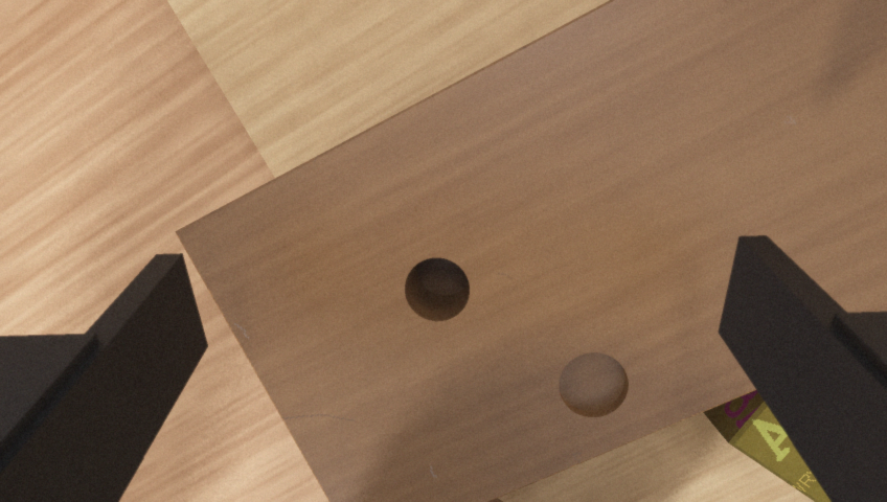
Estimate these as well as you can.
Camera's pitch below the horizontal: 79 deg
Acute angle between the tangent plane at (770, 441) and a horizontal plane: 0 deg
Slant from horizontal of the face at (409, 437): 0 deg
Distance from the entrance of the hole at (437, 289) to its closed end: 2 centimetres
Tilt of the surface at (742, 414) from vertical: 0 deg
